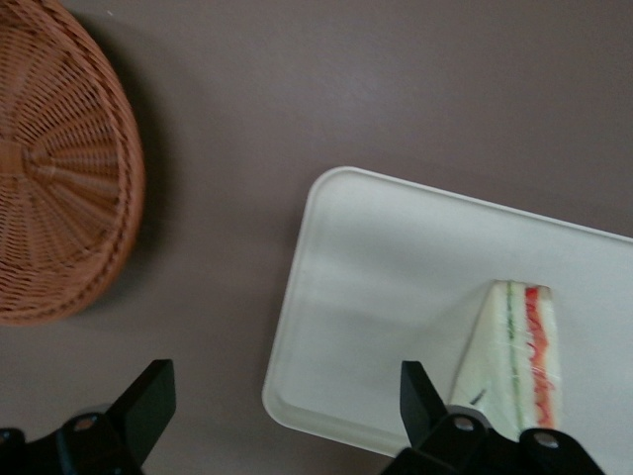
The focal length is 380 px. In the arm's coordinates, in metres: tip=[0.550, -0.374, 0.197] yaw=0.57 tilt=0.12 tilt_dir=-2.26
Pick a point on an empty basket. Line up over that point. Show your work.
Empty basket: pixel (55, 188)
Where the gripper would land: (329, 257)
Error right in the image: about -0.253 m
Error up in the image: about 0.066 m
Image right, in the arm's axes = (cos(yaw), sin(yaw)) = (cos(0.57), sin(0.57)) = (0.842, 0.540)
Image up, in the arm's axes = (-sin(yaw), cos(yaw)) = (-0.540, 0.842)
Move = error right * image right + error up * image up = -0.253 * (0.842, 0.540) + 0.066 * (-0.540, 0.842) = (-0.249, -0.081) m
Goal = tip + move = (0.550, -0.374) + (-0.249, -0.081) = (0.301, -0.455) m
Distance to move = sqrt((-0.249)^2 + (-0.081)^2) = 0.262 m
Lined up already (within 0.02 m)? 0.262 >= 0.02, so no
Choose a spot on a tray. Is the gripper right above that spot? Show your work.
Tray: pixel (377, 267)
Where the gripper would land: (329, 257)
Error right in the image: about 0.044 m
Error up in the image: about -0.009 m
Image right, in the arm's axes = (cos(yaw), sin(yaw)) = (cos(0.57), sin(0.57)) = (0.842, 0.540)
Image up, in the arm's axes = (-sin(yaw), cos(yaw)) = (-0.540, 0.842)
Move = error right * image right + error up * image up = 0.044 * (0.842, 0.540) + (-0.009) * (-0.540, 0.842) = (0.042, 0.016) m
Goal = tip + move = (0.550, -0.374) + (0.042, 0.016) = (0.592, -0.358) m
Distance to move = sqrt(0.042^2 + 0.016^2) = 0.045 m
Lined up (within 0.02 m)? 0.045 >= 0.02, so no
